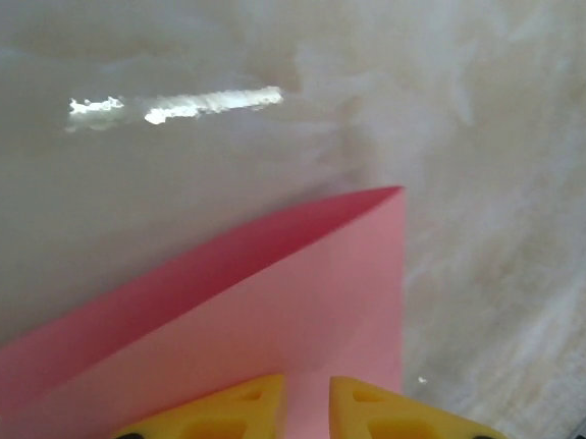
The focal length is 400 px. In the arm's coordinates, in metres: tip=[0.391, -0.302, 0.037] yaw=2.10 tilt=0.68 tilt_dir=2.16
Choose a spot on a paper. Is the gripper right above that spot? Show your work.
Paper: pixel (322, 306)
Going straight down, the gripper lands at: (296, 383)
Error right in the image ≈ 0.009 m
Error up in the image ≈ 0.019 m
Image right, in the arm's axes = (cos(yaw), sin(yaw)) = (cos(2.10), sin(2.10)) = (-0.505, 0.863)
Image up, in the arm's axes = (-sin(yaw), cos(yaw)) = (-0.863, -0.505)
Move = error right × image right + error up × image up = 0.009 × (-0.505, 0.863) + 0.019 × (-0.863, -0.505) = (-0.021, -0.002) m
Goal = tip + move = (0.391, -0.302) + (-0.021, -0.002) = (0.370, -0.304) m
Length of the move = √((-0.021)² + (-0.002)²) = 0.021 m
Lined up (within 0.02 m)? 0.021 ≥ 0.02, so no
